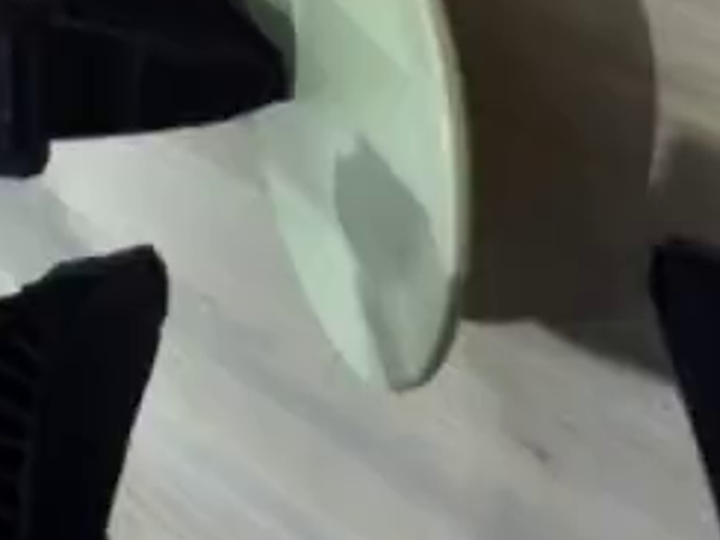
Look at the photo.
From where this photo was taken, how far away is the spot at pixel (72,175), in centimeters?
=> about 35.4 cm
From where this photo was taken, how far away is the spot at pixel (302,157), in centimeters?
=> about 25.0 cm
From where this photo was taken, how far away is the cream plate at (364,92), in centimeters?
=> about 20.8 cm
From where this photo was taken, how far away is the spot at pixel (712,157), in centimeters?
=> about 18.9 cm
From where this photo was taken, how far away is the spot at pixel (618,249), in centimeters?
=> about 21.2 cm
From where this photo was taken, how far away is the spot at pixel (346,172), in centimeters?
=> about 22.7 cm
